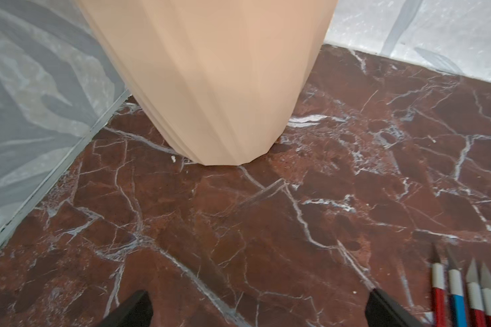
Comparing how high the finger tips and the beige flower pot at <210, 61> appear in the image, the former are lower.
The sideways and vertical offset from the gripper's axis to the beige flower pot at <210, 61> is 1 in to the left and 3 in up.
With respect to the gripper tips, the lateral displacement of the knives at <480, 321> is 7 in to the right.
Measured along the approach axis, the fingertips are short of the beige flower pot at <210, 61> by 3 in.
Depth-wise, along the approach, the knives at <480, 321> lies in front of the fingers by 2 in.
